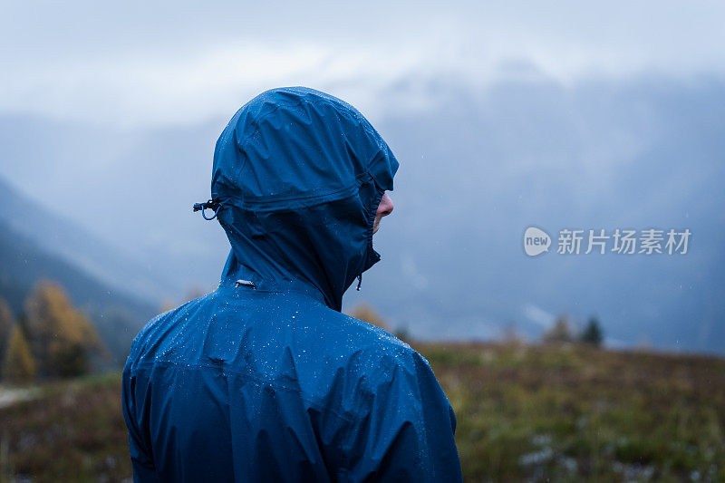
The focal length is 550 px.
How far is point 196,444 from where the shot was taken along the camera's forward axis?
1.46m

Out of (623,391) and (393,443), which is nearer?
(393,443)

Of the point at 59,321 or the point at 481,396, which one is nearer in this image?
the point at 481,396

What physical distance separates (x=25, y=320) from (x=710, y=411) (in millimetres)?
35944

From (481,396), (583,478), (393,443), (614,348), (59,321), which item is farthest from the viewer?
(59,321)

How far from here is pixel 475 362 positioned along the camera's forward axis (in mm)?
11117

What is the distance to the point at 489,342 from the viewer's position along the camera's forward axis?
47.8ft

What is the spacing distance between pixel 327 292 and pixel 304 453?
1.69ft

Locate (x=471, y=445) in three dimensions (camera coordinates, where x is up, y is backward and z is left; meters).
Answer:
(-2.38, -6.44, -1.28)

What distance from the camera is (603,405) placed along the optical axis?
25.5 ft

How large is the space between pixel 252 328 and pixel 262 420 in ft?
0.78

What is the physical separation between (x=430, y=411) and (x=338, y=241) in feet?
1.72

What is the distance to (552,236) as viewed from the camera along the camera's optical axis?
6.17 meters

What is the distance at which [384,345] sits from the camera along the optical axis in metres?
1.35

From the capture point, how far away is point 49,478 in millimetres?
6320

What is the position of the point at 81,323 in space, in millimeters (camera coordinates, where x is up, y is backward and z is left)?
(-5031, -34031, 17358)

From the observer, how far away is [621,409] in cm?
746

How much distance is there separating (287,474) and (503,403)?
7.31 metres

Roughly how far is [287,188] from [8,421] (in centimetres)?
958

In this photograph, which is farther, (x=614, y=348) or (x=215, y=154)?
(x=614, y=348)

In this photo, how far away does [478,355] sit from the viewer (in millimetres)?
11648

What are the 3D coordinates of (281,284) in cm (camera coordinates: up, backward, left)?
(-12, -156, 23)

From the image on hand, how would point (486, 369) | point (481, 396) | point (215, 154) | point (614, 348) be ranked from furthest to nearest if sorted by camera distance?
point (614, 348) > point (486, 369) > point (481, 396) > point (215, 154)
